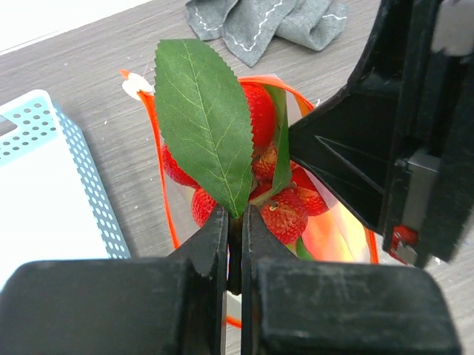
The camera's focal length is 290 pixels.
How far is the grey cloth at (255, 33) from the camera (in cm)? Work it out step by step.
Physical span ≈ 22.2 cm
Edge pixels: (196, 33), (339, 33)
Span in the image = 339 - 196 = 143 px
Distance = focal length · physical span / span in the image = 290 · 22.2 / 143 = 45.0 cm
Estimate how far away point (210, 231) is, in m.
0.106
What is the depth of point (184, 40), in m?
0.122
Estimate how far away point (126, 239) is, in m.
0.377
